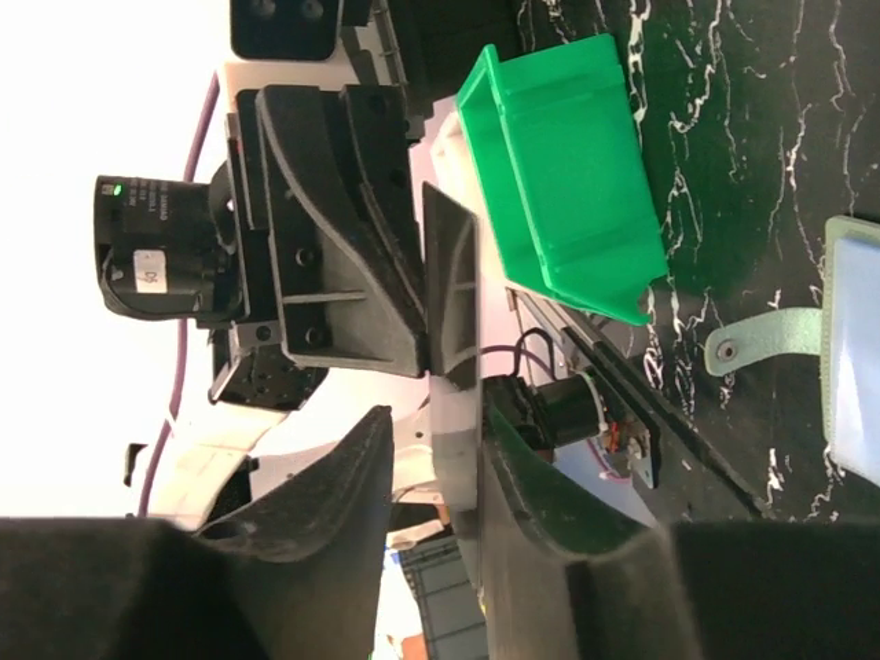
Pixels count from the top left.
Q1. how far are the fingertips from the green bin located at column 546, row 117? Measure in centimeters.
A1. 24.6

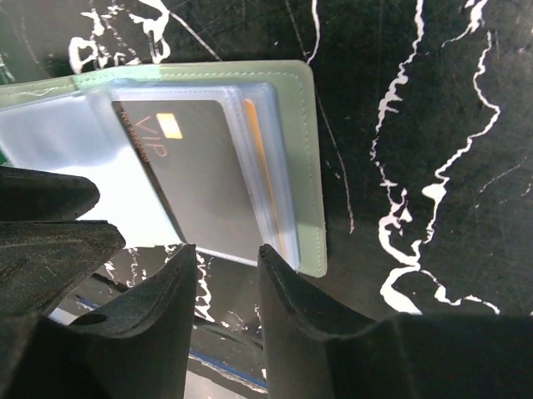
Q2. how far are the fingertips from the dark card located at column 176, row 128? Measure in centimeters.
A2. 4.9

